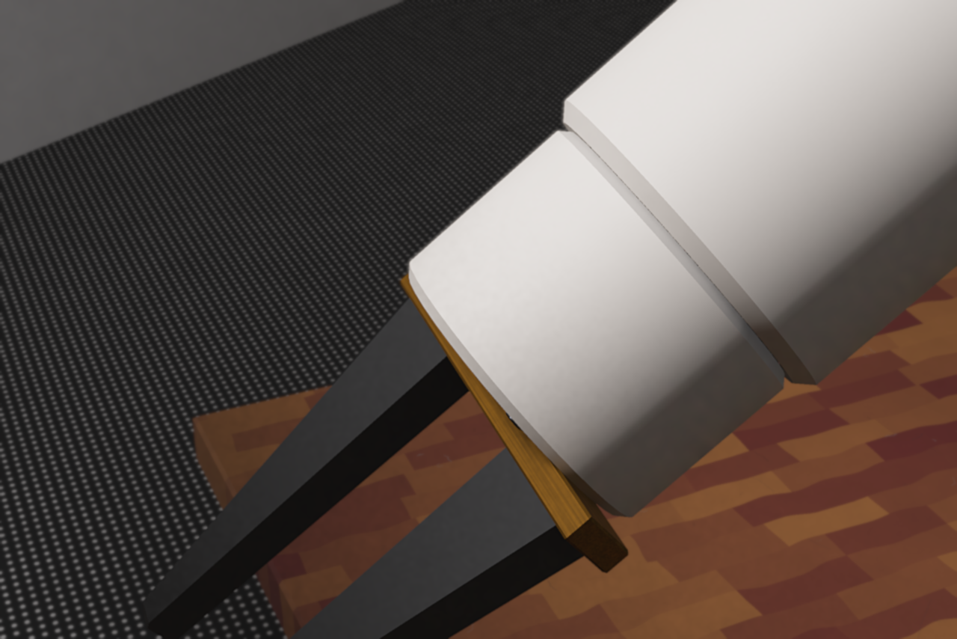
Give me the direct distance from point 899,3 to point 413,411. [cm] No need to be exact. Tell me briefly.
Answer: Close to 12 centimetres.
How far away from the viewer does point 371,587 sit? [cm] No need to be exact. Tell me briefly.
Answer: Looks like 28 centimetres.
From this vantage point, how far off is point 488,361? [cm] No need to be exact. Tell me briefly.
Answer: Close to 26 centimetres.
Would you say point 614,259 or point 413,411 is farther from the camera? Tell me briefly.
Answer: point 413,411
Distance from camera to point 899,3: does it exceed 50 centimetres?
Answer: no
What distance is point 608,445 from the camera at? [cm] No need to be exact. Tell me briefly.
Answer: About 26 centimetres from the camera.
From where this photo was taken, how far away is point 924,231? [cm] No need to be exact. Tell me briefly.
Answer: About 26 centimetres from the camera.
